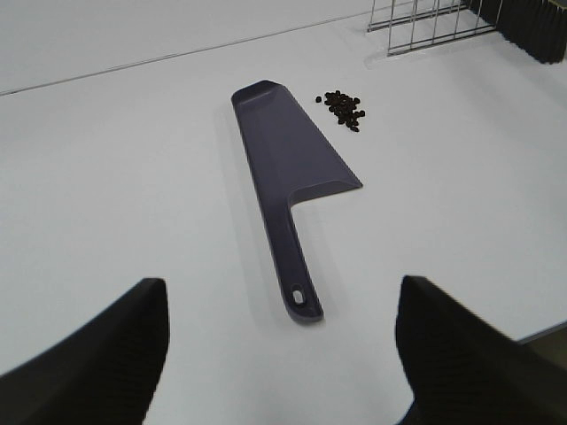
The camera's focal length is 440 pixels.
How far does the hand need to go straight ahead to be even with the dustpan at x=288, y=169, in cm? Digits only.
38.2
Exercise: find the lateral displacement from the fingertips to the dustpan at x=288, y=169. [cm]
right by 1.3
